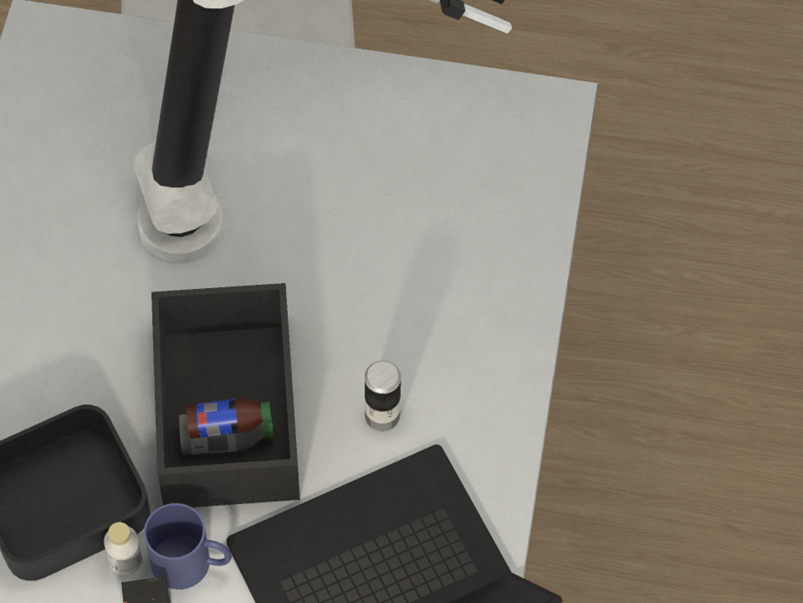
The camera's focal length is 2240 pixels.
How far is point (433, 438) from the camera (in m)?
3.356
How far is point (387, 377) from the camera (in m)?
3.254
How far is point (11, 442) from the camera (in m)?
3.279
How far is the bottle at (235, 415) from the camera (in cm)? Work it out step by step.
True size ~ 12.2 cm
Endpoints: (187, 422), (271, 411)
Size in pixels = sqrt((271 - 187)**2 + (422 - 411)**2) = 85 px
Distance from the camera = focal length * true size / size in pixels = 2240 * 12.2 / 85 = 321.5 cm
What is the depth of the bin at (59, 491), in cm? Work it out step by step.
True size ~ 21.1 cm
Endpoints: (29, 427), (90, 555)
Size in pixels = sqrt((90 - 29)**2 + (555 - 427)**2) = 142 px
Distance from the camera = focal length * true size / size in pixels = 2240 * 21.1 / 142 = 332.8 cm
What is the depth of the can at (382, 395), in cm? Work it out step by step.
True size ~ 5.1 cm
Endpoints: (365, 395), (400, 395)
Size in pixels = 400 - 365 = 35 px
Distance from the camera = focal length * true size / size in pixels = 2240 * 5.1 / 35 = 326.4 cm
